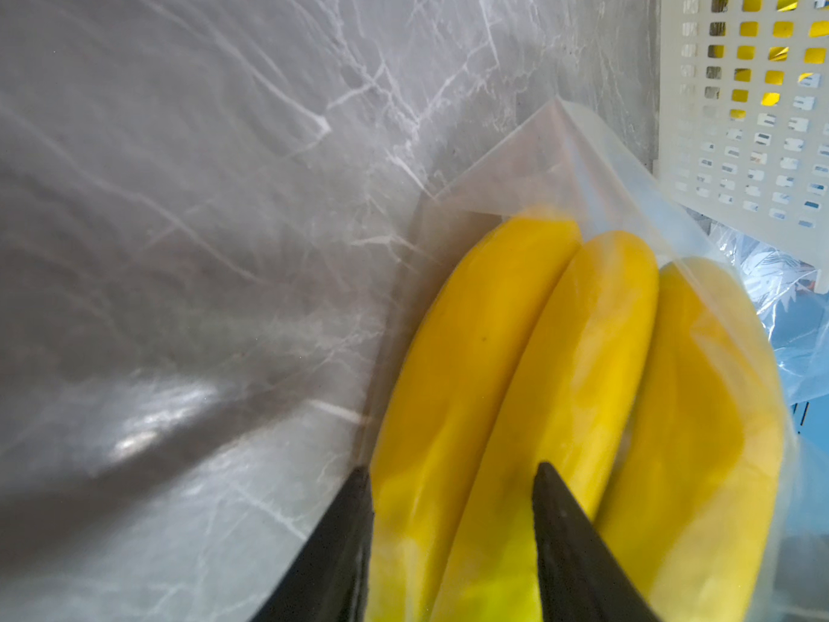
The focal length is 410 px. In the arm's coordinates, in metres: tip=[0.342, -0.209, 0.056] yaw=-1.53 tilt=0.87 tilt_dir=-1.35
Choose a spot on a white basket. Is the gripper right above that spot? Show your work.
White basket: pixel (772, 147)
Spot straight below the gripper: (452, 483)
Offset right in the image: about 0.220 m
Offset up in the image: about 0.060 m
Image right, in the arm's axes = (cos(yaw), sin(yaw)) = (cos(-1.53), sin(-1.53)) = (0.041, -0.999)
Image up, in the arm's axes = (-sin(yaw), cos(yaw)) = (0.999, 0.041)
Move = offset right * image right + offset up * image up = 0.220 * (0.041, -0.999) + 0.060 * (0.999, 0.041) = (0.069, -0.217) m
Goal = tip + move = (0.342, -0.209) + (0.069, -0.217) = (0.411, -0.426) m
Distance to move = sqrt(0.069^2 + (-0.217)^2) = 0.228 m
Lined up (within 0.02 m)? 0.228 >= 0.02, so no
